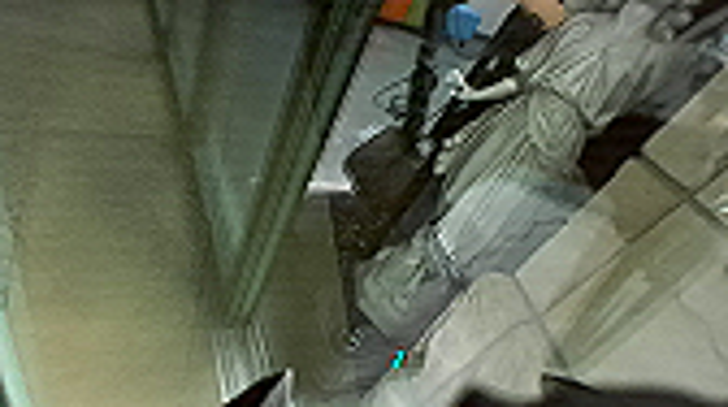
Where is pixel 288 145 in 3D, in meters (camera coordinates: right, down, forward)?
(-0.161, -0.127, 0.842)

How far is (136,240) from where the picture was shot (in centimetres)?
133.9

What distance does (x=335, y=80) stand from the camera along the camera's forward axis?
2.204 feet

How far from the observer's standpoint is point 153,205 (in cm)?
141.7

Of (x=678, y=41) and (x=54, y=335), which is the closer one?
(x=678, y=41)

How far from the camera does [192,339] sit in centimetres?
126.0

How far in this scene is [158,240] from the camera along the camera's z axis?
4.495 feet

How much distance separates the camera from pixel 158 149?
1.489 meters

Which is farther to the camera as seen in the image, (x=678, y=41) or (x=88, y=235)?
(x=88, y=235)

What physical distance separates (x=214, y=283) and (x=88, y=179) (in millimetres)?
583

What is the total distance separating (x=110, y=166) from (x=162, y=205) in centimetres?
23.5

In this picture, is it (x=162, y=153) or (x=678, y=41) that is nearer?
(x=678, y=41)

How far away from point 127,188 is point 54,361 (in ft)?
1.938

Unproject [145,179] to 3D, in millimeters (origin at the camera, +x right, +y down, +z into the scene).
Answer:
(-804, -89, 1443)

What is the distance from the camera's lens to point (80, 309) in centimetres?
117.6

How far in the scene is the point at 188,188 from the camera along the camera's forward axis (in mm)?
1478

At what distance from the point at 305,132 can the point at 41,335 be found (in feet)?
3.255

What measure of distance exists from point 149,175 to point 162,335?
1.952 ft

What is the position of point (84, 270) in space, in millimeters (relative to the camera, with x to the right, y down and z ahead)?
(-884, 213, 1239)

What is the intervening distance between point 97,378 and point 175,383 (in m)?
0.204

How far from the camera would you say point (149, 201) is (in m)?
1.417
